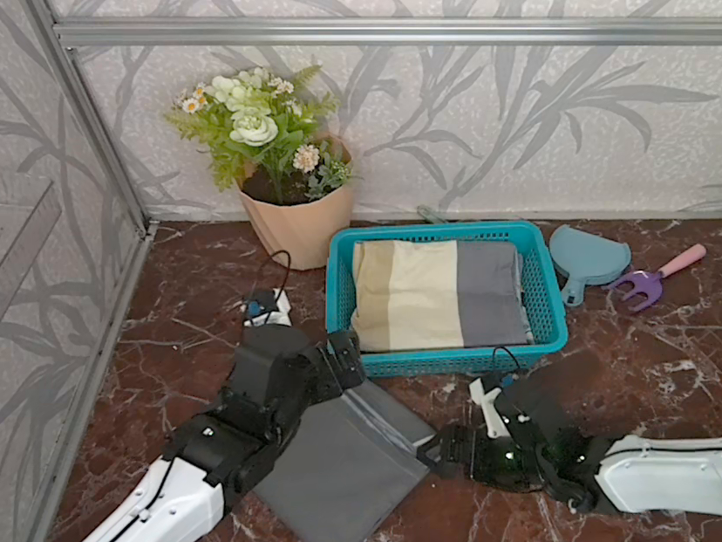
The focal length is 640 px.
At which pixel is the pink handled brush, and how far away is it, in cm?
(695, 252), 116.7 cm
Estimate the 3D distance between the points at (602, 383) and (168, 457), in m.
0.679
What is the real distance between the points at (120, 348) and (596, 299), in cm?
80.8
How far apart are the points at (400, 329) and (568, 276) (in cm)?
33.3
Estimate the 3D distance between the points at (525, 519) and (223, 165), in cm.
68.2
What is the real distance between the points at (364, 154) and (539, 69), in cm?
34.2
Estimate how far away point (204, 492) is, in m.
0.529
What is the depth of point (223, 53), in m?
1.008
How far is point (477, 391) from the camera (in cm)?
86.2
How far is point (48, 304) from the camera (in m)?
0.995
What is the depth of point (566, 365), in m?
1.034
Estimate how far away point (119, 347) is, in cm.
106.2
